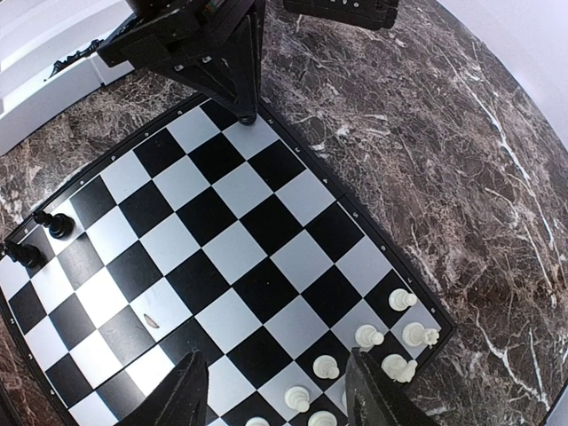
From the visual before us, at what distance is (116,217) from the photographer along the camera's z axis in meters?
0.196

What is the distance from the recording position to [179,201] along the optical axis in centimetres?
20.5

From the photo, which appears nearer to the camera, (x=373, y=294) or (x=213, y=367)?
(x=213, y=367)

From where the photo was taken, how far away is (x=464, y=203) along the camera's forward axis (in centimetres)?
24.8

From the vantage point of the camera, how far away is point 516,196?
260 millimetres

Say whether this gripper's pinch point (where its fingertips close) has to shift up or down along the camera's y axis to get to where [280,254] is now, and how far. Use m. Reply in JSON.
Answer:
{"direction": "up", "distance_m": 0.025}

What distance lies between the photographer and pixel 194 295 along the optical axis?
18.8cm

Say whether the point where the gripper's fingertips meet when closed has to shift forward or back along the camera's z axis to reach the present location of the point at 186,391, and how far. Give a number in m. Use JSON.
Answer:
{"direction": "back", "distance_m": 0.018}

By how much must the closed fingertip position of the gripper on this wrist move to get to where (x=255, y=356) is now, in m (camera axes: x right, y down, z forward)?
(-0.014, 0.039, 0.087)

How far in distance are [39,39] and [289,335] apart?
43.3 centimetres

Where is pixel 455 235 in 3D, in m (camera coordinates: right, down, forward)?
(0.160, 0.019, 0.238)

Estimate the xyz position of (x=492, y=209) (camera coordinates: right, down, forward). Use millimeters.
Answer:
(215, -4, 251)

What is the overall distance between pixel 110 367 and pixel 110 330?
0.026 m

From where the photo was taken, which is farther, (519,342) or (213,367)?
(519,342)

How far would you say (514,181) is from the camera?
0.265 m

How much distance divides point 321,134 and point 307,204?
0.073 meters

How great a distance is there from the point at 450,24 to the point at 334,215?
0.370 m

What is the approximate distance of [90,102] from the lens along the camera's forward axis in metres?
0.240

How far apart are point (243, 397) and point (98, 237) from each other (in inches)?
5.79

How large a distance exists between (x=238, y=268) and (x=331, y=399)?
0.361 feet

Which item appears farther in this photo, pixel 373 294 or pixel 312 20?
pixel 312 20

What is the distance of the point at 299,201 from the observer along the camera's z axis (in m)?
0.214

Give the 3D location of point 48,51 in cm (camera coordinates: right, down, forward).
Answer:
(-24.2, -17.2, 22.9)

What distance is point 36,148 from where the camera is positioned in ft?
0.728

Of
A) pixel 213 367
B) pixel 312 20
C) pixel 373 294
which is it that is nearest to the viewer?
pixel 213 367

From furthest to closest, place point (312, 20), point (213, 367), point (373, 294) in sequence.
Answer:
point (312, 20)
point (373, 294)
point (213, 367)

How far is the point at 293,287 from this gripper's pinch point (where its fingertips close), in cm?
10.3
